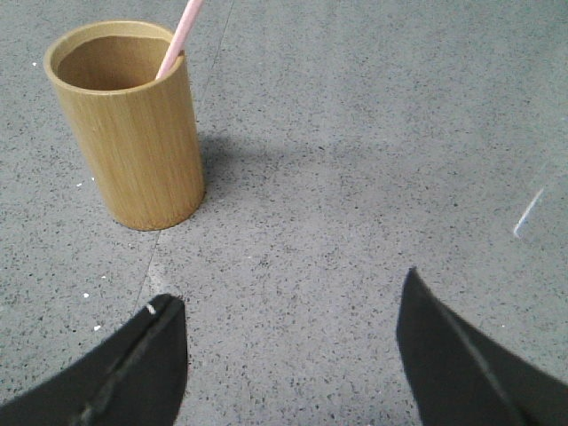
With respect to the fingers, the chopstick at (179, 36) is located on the left.
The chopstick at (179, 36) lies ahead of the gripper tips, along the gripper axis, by 0.179 m.
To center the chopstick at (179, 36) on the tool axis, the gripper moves 0.064 m to the left and 0.071 m up.
